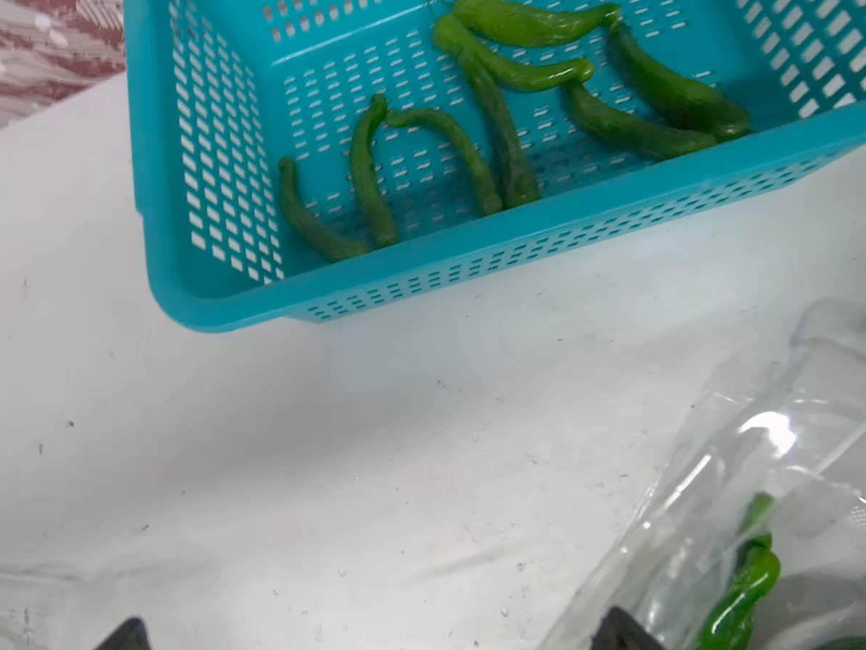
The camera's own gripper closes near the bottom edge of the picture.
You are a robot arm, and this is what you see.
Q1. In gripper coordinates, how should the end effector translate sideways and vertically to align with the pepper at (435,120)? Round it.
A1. Right by 4 cm, up by 8 cm

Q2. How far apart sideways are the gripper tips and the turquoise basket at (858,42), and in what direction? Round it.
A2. Right by 22 cm

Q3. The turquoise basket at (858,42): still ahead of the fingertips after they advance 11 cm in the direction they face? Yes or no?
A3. Yes

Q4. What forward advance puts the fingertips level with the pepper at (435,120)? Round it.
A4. 26 cm

